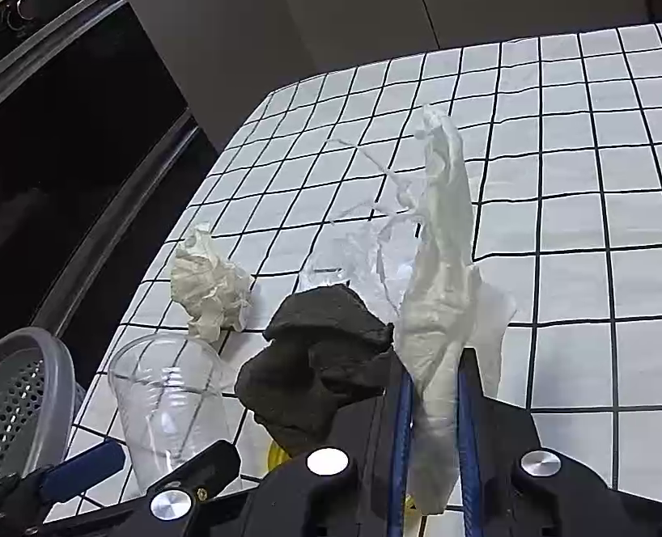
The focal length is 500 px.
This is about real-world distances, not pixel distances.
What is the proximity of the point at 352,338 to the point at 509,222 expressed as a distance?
0.143m

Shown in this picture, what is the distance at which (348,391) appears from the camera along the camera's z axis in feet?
0.632

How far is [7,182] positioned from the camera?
57.7 centimetres

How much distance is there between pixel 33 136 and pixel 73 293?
0.234 m

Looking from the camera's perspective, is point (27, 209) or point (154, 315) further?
point (27, 209)

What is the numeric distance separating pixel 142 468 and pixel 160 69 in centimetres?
75.4

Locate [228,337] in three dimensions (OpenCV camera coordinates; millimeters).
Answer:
(-68, 45, 323)

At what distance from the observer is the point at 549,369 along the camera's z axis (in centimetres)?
20.8

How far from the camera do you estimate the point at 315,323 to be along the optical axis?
0.194 metres

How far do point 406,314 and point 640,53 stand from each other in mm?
375

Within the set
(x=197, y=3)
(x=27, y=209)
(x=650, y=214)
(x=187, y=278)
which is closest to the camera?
(x=650, y=214)

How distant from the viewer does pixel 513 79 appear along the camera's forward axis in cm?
38.8

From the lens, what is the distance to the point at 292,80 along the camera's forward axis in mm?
1206

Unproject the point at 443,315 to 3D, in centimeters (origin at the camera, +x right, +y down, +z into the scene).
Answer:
(3.0, 1.3, 12.9)

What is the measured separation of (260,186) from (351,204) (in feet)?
0.372

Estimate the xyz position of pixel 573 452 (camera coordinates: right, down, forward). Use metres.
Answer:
(0.097, 0.078, 0.178)

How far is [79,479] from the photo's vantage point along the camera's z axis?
22.4cm

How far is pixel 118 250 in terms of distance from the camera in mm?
756

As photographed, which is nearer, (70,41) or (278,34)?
(70,41)

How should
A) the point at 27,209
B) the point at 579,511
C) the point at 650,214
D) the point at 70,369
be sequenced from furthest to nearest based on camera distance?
the point at 27,209 > the point at 70,369 > the point at 650,214 > the point at 579,511

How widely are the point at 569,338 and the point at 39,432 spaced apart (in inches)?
14.11

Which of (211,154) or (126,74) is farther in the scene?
(211,154)

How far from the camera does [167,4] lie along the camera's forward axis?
0.826m
